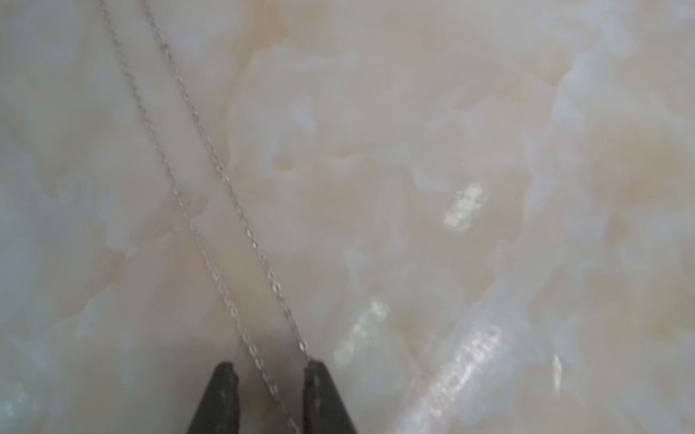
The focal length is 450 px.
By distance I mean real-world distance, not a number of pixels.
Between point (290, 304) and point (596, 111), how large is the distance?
100 mm

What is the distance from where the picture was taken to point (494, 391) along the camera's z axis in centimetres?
12.0

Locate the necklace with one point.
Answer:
(222, 170)

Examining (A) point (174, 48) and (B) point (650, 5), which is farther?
(B) point (650, 5)

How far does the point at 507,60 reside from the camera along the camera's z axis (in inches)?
5.16

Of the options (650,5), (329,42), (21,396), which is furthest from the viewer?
(650,5)

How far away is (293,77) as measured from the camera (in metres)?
0.113

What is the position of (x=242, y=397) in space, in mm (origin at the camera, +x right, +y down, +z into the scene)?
(-24, 37, 104)

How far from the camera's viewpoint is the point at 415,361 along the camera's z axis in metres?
0.116

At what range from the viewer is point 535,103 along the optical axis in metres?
0.132

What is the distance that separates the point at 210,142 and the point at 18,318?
0.055 m

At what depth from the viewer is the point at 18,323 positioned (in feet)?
0.299

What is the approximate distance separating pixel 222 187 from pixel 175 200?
0.012 meters

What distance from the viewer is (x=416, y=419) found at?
0.114m

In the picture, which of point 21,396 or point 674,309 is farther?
point 674,309

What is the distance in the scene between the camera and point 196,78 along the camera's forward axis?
106mm

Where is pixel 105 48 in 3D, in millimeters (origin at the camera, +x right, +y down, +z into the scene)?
(-61, -39, 100)
